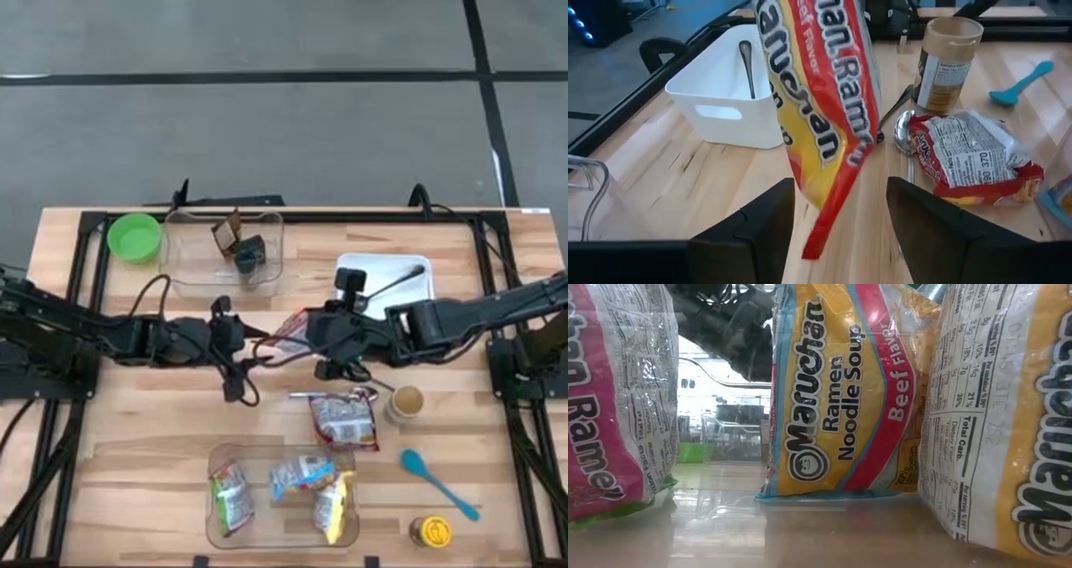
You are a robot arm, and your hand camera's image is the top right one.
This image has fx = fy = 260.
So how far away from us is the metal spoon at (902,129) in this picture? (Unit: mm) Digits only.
306

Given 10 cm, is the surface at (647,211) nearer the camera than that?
No.

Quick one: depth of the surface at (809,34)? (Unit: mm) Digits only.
85

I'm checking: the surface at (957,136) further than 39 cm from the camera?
No.

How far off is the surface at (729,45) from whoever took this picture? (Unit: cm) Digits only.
40.1

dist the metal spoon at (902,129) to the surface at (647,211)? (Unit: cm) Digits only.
30.1

